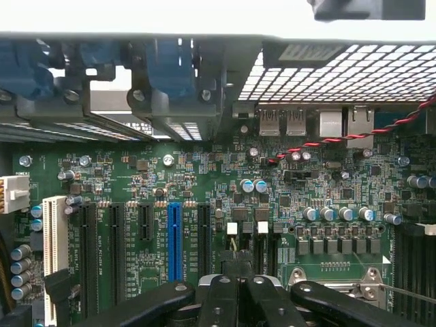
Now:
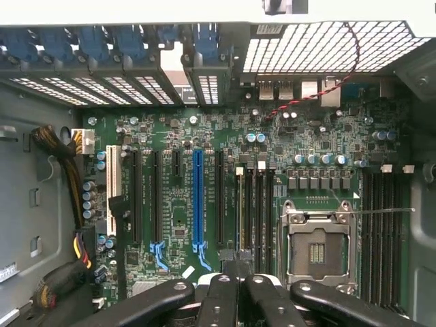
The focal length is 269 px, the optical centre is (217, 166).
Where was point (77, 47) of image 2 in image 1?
out of view
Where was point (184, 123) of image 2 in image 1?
[156, 165]
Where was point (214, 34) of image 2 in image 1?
[188, 54]
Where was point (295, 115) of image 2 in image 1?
[308, 156]
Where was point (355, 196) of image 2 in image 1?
[385, 261]
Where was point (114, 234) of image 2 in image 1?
[54, 324]
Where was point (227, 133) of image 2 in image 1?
[214, 178]
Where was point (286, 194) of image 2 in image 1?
[294, 260]
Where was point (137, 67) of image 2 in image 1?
[45, 113]
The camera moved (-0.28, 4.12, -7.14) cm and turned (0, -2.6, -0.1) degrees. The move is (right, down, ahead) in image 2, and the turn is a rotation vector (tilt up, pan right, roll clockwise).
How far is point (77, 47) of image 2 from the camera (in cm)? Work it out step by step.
Match in image 1: out of view, so can't triangulate
Estimated depth ~ 15.0 cm
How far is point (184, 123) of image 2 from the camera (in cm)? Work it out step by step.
Match in image 1: (156, 165)
Lens distortion: small
Corrected for the turn = (156, 165) rotated by (0, 2.6, 0.1) degrees = (169, 165)
Shift in y = 165 - 123 = 42 px
Pixels from centre = 165 - 166 = -1 px
Depth = (focal length * move down - pixels from centre * move ahead) / shift = (269 * 4.12 - (-1) * (-7.14)) / 42 = (1108.28 - 7.14) / 42 = 1101.14 / 42 = 26.2 cm
